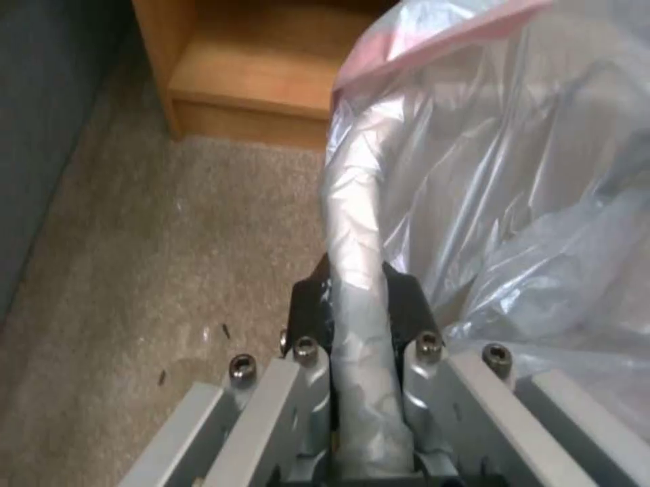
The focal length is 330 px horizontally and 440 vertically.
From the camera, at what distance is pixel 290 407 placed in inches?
3.21

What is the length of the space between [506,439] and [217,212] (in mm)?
416

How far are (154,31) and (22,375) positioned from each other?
1.035 feet

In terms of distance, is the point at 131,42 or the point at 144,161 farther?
the point at 131,42

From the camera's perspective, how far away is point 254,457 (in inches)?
2.62

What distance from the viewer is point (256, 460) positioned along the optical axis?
66 millimetres

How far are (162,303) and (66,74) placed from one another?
26.0cm

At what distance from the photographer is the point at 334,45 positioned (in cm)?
49.5

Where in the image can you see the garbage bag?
(488, 203)

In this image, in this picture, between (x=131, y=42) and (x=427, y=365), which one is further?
(x=131, y=42)

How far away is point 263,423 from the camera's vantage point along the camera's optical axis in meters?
0.073

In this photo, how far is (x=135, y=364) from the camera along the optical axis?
13.99 inches

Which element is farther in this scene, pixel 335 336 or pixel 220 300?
pixel 220 300

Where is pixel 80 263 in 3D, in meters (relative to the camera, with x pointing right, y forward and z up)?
(-0.287, 0.388, -0.012)

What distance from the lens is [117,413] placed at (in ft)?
1.101

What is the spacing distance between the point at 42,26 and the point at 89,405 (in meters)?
0.327

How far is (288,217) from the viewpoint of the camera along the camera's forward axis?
0.444 meters

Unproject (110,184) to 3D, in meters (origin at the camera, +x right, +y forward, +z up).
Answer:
(-0.279, 0.430, 0.064)
